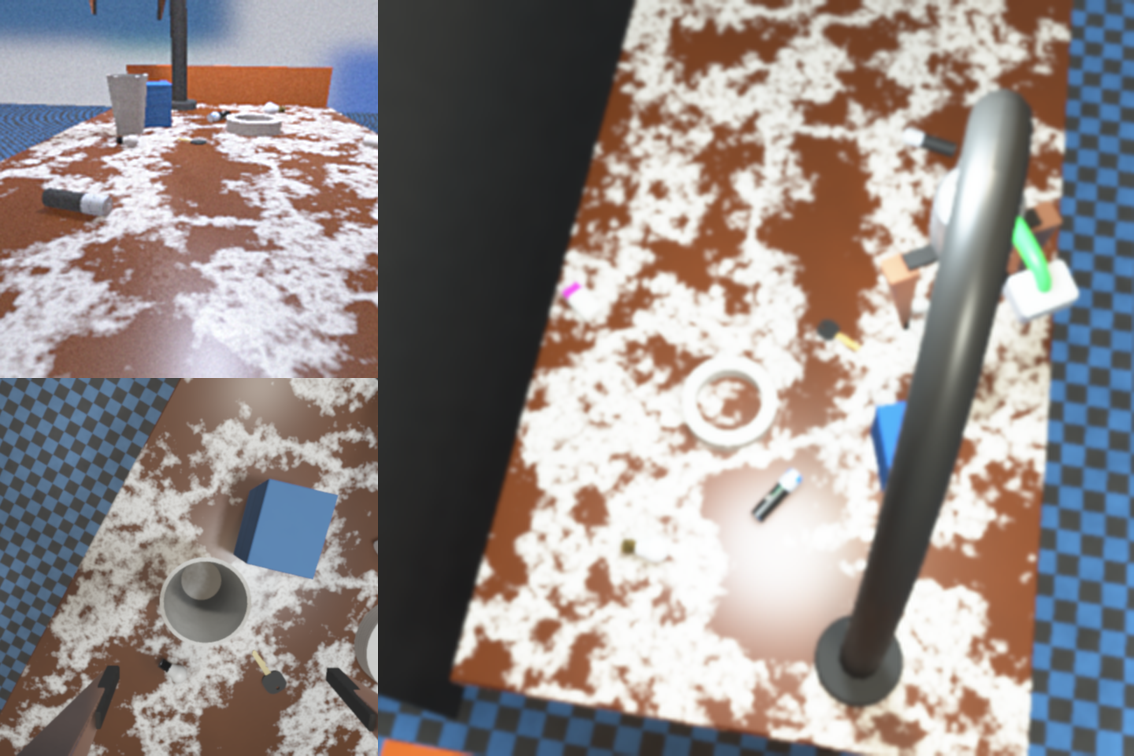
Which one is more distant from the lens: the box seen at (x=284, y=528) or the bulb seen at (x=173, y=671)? bulb
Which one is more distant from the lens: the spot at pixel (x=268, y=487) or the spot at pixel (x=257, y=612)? spot at pixel (x=257, y=612)
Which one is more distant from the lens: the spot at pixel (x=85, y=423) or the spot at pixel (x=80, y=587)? spot at pixel (x=85, y=423)
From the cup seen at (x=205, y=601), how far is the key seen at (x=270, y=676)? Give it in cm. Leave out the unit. 11.6
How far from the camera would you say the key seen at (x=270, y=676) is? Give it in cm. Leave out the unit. 34.2
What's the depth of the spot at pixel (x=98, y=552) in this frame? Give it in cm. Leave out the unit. 32.8
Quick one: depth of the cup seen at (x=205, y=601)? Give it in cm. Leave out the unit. 32.2
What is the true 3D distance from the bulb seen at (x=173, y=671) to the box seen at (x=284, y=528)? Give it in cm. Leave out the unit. 19.3
